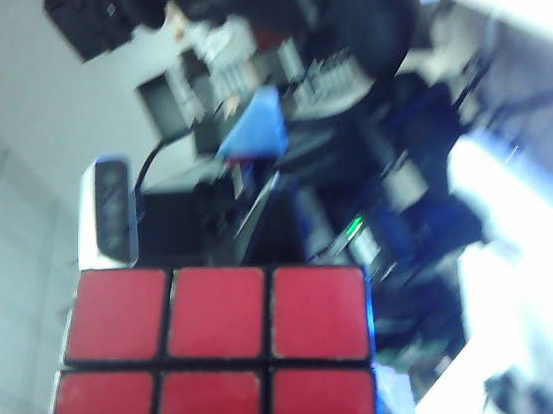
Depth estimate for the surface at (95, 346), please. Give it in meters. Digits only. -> 0.09
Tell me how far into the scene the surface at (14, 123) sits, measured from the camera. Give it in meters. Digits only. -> 3.47
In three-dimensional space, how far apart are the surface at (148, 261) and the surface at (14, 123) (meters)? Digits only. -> 3.80
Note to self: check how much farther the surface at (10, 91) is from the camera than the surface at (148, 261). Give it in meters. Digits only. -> 3.06
